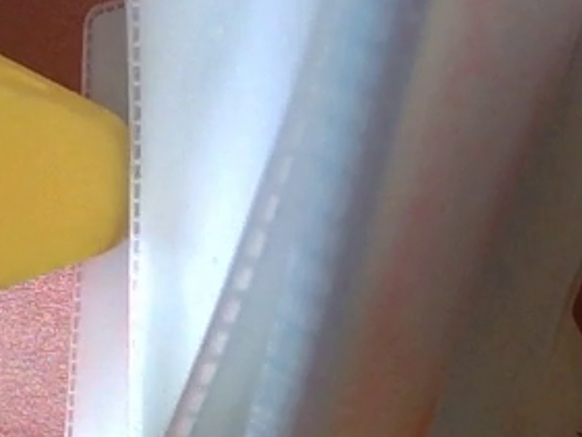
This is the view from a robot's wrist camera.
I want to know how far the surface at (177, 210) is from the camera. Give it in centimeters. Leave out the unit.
9.4
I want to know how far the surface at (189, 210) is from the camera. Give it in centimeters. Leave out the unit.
9.3
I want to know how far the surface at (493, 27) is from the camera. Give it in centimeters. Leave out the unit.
7.4
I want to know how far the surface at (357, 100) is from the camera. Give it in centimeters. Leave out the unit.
6.7
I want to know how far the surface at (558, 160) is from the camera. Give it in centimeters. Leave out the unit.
9.4
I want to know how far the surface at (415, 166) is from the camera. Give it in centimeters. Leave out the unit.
7.1
